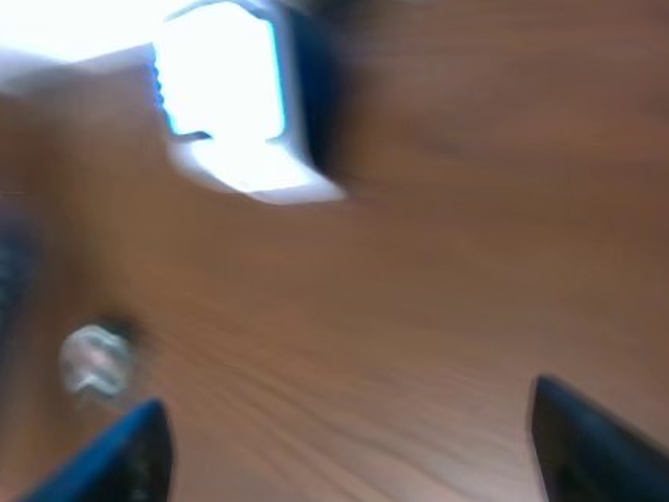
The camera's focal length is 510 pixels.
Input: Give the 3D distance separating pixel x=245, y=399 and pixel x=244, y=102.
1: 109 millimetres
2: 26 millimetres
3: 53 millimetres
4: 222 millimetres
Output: 4
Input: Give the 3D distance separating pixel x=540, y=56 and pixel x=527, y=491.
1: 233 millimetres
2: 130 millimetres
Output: 1
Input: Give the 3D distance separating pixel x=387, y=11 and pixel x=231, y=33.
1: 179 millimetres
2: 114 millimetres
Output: 2
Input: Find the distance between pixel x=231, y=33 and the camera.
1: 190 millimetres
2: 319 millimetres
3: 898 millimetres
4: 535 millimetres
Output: 2
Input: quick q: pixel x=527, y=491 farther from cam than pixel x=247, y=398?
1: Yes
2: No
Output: 2
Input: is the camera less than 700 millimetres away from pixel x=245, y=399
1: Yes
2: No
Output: 1
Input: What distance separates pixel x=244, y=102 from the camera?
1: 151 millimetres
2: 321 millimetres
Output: 2
